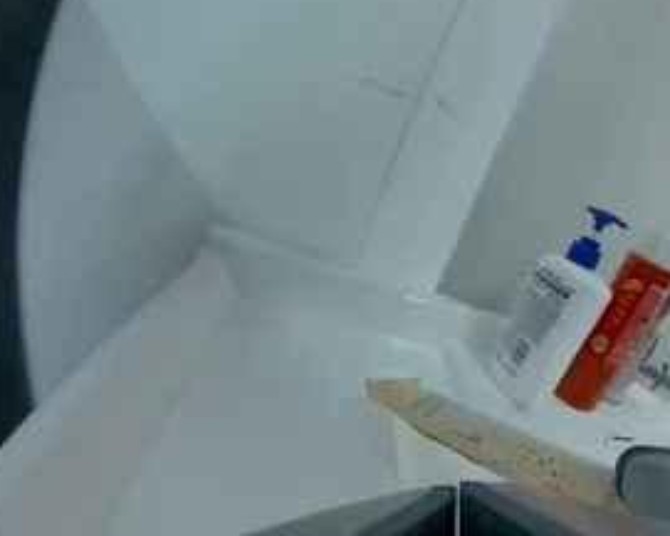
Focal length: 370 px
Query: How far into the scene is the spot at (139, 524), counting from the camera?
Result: 6.3 inches
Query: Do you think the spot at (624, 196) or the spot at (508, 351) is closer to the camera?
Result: the spot at (508, 351)
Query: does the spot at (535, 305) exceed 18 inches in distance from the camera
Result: no
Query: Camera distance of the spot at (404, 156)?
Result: 14.8 inches
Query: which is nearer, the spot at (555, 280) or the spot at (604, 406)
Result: the spot at (555, 280)
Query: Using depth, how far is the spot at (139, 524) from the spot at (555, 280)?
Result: 13.6 inches
